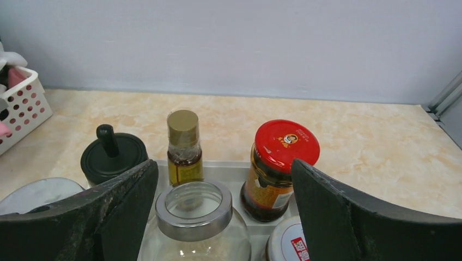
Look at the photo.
Say how far the tool tip is from the silver-lidded jar @ column 198, row 233. (Unit: centimetres) Use a full sentence. The distance separating the silver-lidded jar @ column 198, row 233 from the fingertips is 8.3 cm.
Sideways move to line up with the round jar @ column 286, row 142, please. (Unit: centimetres) Use a full sentence. The lateral move that lines the hand up with the round jar @ column 286, row 142 is 5.9 cm right.
Looking down the gripper's axis, how far ahead of the tips is the round jar @ column 286, row 142 in centimetres? Use a full sentence. Along where the gripper points, the separation between its tips and the round jar @ column 286, row 142 is 6.2 cm.
